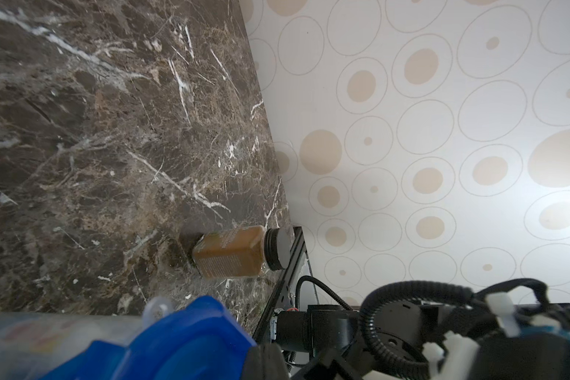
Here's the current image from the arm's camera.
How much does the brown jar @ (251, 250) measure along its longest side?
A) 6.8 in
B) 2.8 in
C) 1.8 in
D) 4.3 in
D) 4.3 in
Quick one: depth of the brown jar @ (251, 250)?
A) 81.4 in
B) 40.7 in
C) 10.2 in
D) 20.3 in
C) 10.2 in
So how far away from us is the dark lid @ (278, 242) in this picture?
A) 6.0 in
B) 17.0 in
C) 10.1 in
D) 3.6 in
C) 10.1 in
